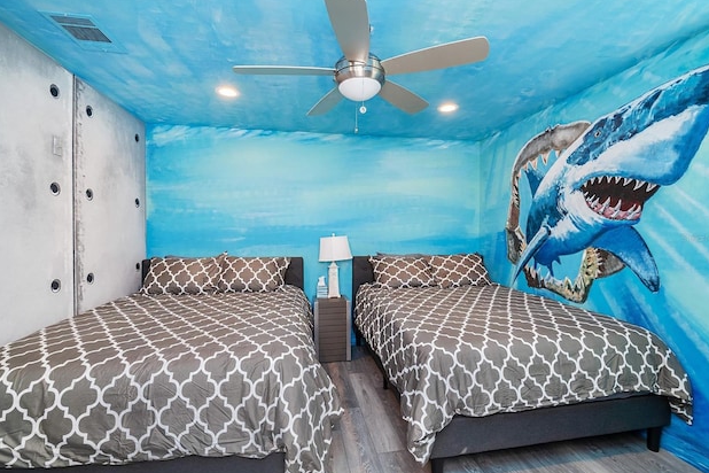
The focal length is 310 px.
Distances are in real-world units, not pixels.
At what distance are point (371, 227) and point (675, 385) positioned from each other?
8.65 ft

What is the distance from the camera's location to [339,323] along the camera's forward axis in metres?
3.03

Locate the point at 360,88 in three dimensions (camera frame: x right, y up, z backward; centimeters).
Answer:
(3, 76, -161)

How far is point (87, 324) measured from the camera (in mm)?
1884

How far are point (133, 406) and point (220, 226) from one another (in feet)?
7.50

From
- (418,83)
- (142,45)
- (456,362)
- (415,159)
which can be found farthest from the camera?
(415,159)

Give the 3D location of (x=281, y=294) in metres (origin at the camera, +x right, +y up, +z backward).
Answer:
(-0.63, -0.51, -2.73)

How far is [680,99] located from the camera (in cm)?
183

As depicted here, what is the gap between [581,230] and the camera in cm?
243

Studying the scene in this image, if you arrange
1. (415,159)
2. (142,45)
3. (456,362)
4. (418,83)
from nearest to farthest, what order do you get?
(456,362) < (142,45) < (418,83) < (415,159)

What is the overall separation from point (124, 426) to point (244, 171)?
2582 mm

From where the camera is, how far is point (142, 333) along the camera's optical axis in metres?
1.70

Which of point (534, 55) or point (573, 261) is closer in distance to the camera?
point (534, 55)

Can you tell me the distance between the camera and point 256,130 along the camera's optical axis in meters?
3.40

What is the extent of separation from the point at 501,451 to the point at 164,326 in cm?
210

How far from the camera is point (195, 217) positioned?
10.9 feet

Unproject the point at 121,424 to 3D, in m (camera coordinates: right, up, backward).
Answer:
(-0.96, -0.77, -1.29)

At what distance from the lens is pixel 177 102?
2687mm

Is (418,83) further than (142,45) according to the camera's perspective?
Yes

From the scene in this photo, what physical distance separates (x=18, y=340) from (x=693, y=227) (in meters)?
3.82

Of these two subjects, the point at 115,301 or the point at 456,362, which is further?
the point at 115,301

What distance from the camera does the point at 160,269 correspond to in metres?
2.88

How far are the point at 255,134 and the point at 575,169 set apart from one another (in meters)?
3.02
